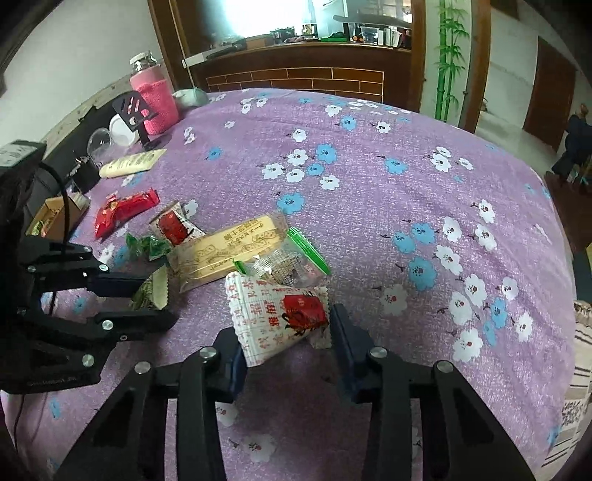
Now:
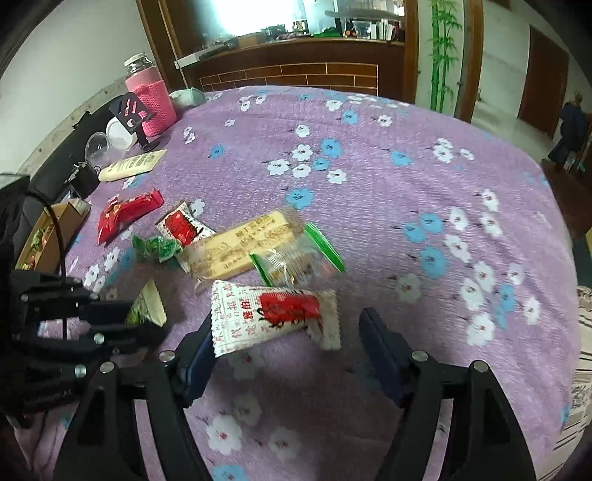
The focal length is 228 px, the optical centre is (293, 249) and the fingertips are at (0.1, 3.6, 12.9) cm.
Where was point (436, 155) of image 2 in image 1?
[433, 163]
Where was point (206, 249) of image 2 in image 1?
[195, 250]
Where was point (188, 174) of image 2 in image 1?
[185, 174]
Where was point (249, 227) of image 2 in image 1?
[238, 231]
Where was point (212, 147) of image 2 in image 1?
[210, 148]
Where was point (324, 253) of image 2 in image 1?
[310, 258]
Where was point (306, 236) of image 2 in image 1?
[291, 241]
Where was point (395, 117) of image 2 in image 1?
[394, 124]
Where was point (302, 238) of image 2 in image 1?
[287, 243]
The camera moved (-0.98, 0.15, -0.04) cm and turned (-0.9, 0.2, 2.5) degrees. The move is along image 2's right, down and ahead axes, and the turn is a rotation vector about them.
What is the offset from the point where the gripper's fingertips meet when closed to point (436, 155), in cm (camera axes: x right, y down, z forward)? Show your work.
Same point in image 1: (433, 163)
Lens distortion: too large to triangulate
Depth ≈ 18.0 cm
Right of the camera ≈ 14.2 cm
Down from the camera ≈ -9.4 cm
From the fingertips = (right, down, depth) − fingertips = (14.2, -9.4, 18.0) − (0.1, 3.6, 12.9) = (14.1, -13.0, 5.1) cm
Would the fingertips close on that exact spot? no
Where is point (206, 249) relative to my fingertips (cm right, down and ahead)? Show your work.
Same point in image 1: (195, 250)
Lens distortion: too large to triangulate
Depth ≈ 15.5 cm
Right of the camera ≈ -6.2 cm
Down from the camera ≈ 0.0 cm
From the fingertips = (right, down, depth) − fingertips = (-6.2, 0.0, 15.5) − (0.1, 3.6, 12.9) = (-6.3, -3.6, 2.6) cm
Would the fingertips close on that exact spot? no
